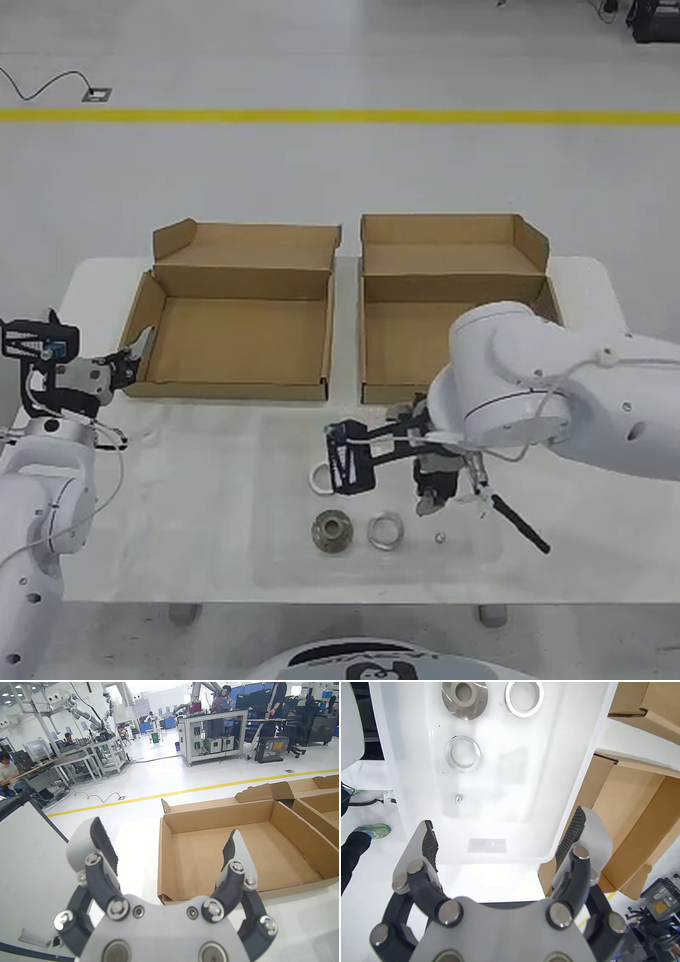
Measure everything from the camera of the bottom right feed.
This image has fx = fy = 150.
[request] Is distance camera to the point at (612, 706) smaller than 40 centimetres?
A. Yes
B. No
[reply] A
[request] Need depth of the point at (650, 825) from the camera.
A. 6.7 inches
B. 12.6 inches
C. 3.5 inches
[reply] B
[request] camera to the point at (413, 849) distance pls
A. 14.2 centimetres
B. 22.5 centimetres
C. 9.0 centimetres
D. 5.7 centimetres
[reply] C
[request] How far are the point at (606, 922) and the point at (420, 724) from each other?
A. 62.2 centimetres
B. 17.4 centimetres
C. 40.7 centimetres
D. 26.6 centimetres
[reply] D
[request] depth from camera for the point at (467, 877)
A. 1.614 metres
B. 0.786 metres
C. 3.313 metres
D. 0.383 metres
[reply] D
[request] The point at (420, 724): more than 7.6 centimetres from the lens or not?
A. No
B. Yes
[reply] B
